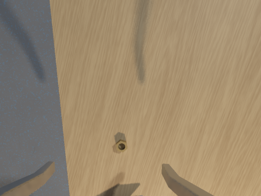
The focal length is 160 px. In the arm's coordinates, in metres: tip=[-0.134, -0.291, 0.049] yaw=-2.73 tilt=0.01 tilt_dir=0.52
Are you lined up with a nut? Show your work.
Nut: at (121, 149)
Where the gripper would land: (111, 145)
Error right in the image ≈ 0.013 m
Error up in the image ≈ -0.003 m
Image right, in the arm's axes = (cos(yaw), sin(yaw)) = (cos(-2.73), sin(-2.73)) = (-0.916, -0.400)
Image up, in the arm's axes = (-sin(yaw), cos(yaw)) = (0.400, -0.916)
Move = error right × image right + error up × image up = 0.013 × (-0.916, -0.400) + (-0.003) × (0.400, -0.916) = (-0.013, -0.002) m
New position = tip + move = (-0.134, -0.291) + (-0.013, -0.002) = (-0.147, -0.293) m
Length of the move = √((-0.013)² + (-0.002)²) = 0.013 m
Lined up (within 0.02 m)? 0.013 < 0.02, so yes
